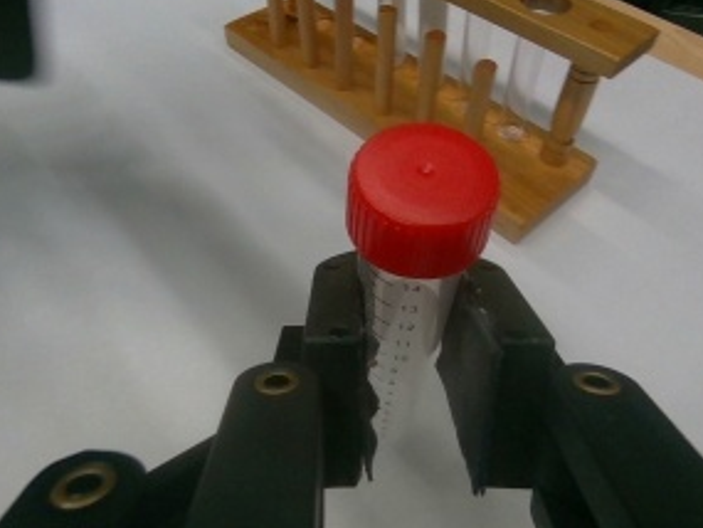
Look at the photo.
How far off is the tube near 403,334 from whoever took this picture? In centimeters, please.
8.4 centimetres

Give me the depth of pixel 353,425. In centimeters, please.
7.8 centimetres

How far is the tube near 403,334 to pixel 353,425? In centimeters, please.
1.6 centimetres

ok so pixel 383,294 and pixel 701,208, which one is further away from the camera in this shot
Pixel 701,208

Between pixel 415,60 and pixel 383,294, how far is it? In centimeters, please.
28.9 centimetres

